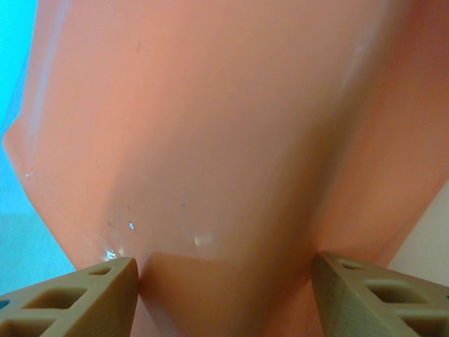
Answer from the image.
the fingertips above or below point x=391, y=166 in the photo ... below
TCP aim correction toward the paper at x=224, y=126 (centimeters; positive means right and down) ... (0.0, -4.7)
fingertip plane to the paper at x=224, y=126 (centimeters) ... 1.1
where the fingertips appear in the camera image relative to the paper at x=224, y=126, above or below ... below
